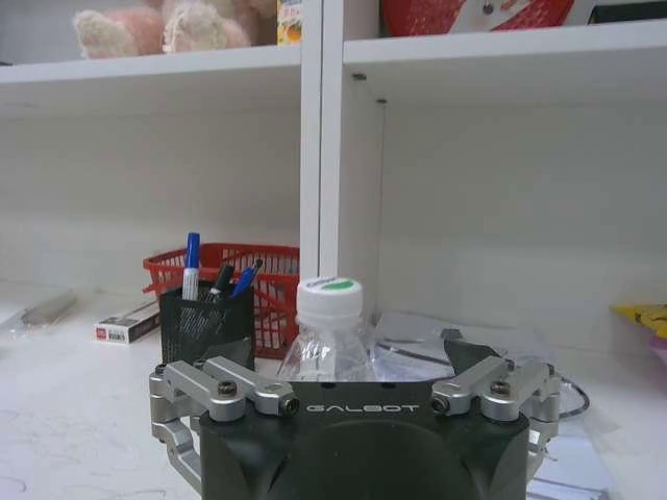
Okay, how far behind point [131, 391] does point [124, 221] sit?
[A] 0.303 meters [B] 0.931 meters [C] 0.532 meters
A
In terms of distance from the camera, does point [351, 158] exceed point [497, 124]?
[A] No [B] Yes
A
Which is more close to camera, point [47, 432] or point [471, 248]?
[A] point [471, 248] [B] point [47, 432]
B
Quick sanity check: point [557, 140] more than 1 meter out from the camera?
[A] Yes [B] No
B
